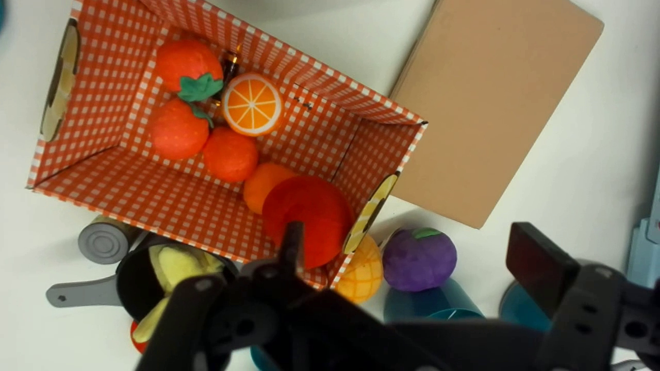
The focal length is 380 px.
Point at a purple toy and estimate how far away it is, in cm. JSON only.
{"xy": [420, 260], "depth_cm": 40.1}
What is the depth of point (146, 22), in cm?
31.6
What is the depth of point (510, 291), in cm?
50.7
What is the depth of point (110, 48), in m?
0.288
